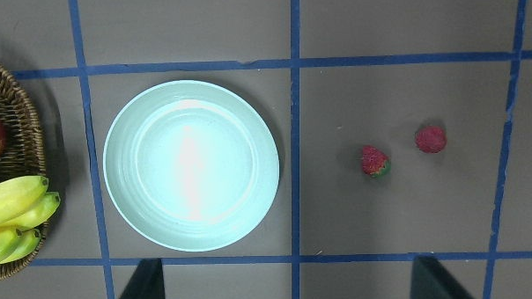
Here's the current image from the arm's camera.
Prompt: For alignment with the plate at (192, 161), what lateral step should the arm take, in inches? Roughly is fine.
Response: 4 left

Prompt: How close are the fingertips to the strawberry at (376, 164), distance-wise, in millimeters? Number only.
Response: 315

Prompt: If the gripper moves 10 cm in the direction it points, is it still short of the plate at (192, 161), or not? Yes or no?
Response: yes

